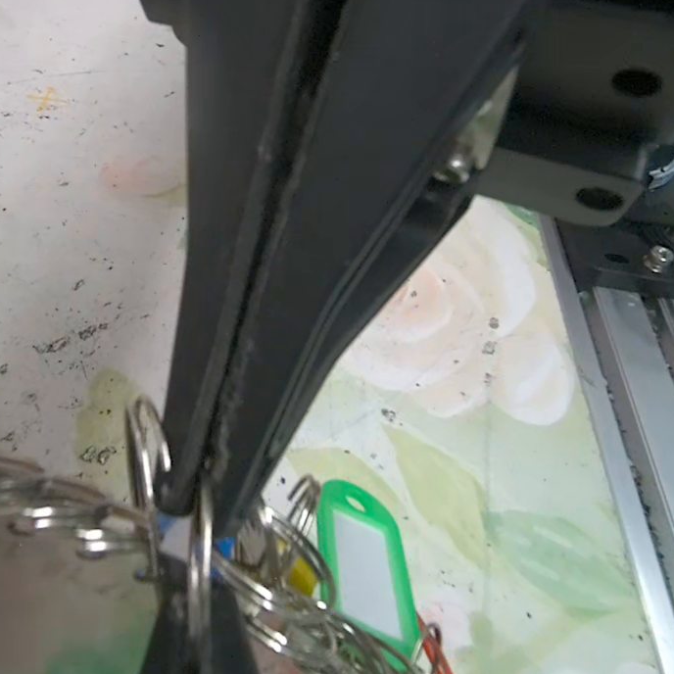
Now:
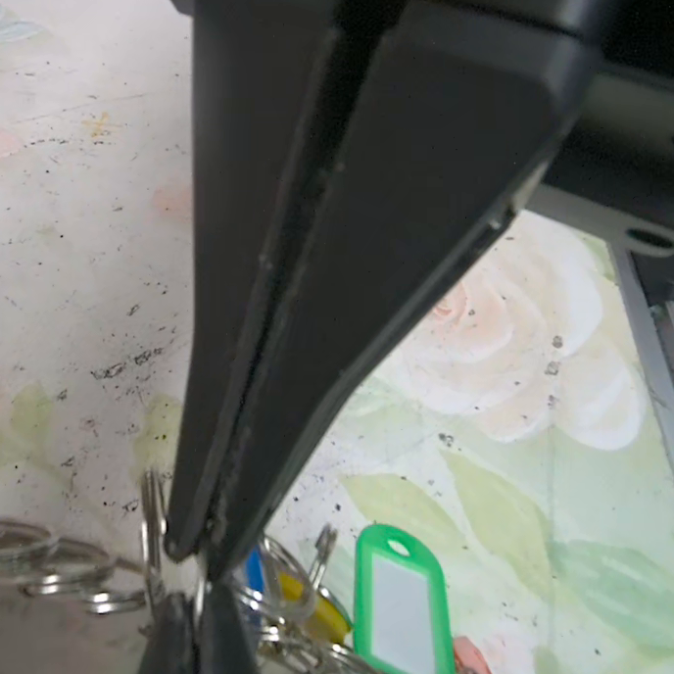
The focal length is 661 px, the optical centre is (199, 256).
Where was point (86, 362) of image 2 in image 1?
[28, 337]
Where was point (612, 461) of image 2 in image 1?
[543, 436]
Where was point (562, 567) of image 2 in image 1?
[497, 536]
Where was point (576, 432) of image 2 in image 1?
[510, 408]
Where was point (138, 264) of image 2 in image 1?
[84, 239]
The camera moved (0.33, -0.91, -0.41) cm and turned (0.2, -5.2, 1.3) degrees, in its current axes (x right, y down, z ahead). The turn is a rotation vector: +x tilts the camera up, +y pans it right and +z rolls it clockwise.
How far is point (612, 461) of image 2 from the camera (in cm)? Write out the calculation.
Match in image 1: (543, 436)
Lens distortion: small, but non-square pixels can throw off triangulation
Depth: about 25.0 cm
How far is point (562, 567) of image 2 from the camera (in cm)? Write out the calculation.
Match in image 1: (497, 536)
Lens distortion: small, but non-square pixels can throw off triangulation
Depth: about 22.4 cm
